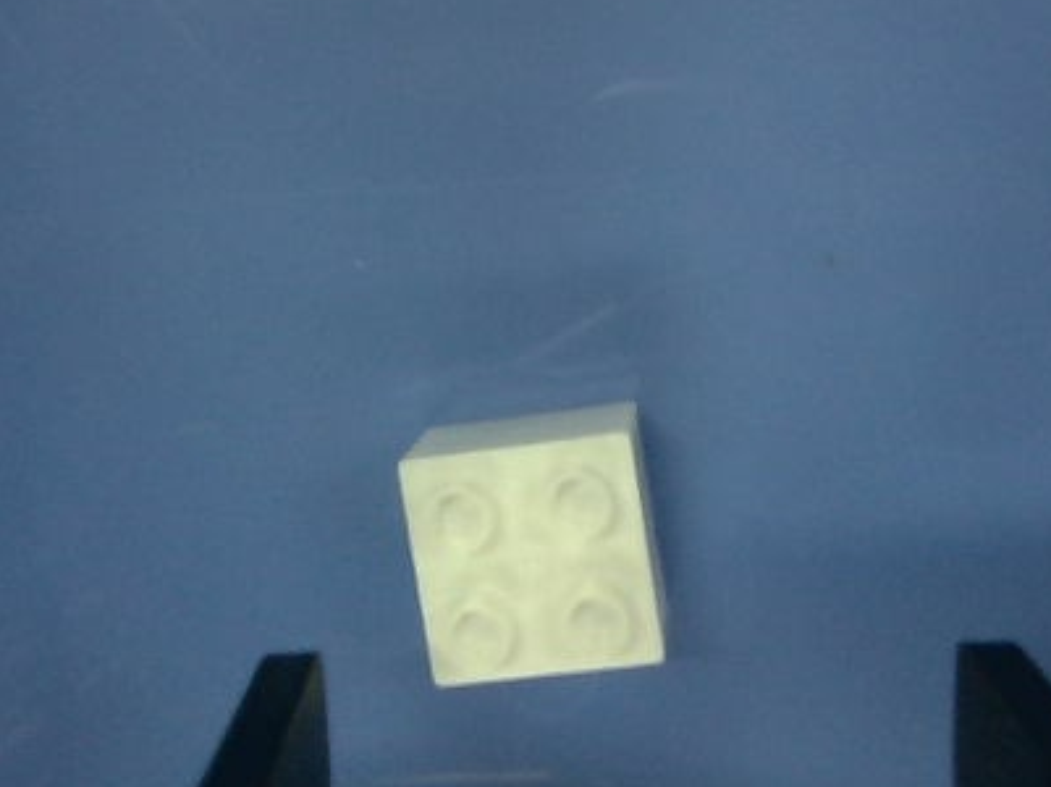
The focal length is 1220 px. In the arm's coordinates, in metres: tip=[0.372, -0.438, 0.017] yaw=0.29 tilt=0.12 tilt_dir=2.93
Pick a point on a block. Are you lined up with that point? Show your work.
Block: pixel (525, 507)
Where the gripper would land: (635, 687)
Offset right in the picture ≈ -0.014 m
Offset up in the picture ≈ 0.024 m
Picture right, in the arm's axes = (cos(yaw), sin(yaw)) = (cos(0.29), sin(0.29)) = (0.958, 0.286)
Picture up, in the arm's axes = (-sin(yaw), cos(yaw)) = (-0.286, 0.958)
Move = offset right * picture right + offset up * picture up = -0.014 * (0.958, 0.286) + 0.024 * (-0.286, 0.958) = (-0.020, 0.019) m
New position = tip + move = (0.372, -0.438) + (-0.020, 0.019) = (0.352, -0.419) m
Length of the move = sqrt((-0.020)^2 + 0.019^2) = 0.028 m
Lined up (within 0.02 m)? 0.028 >= 0.02, so no
